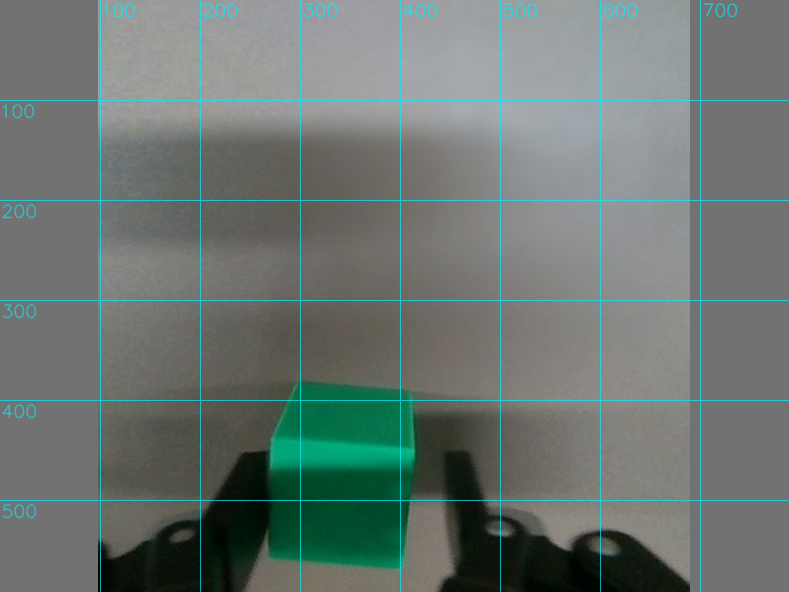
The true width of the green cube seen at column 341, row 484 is 3.5 cm.
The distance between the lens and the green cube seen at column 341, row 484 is 13.5 cm.
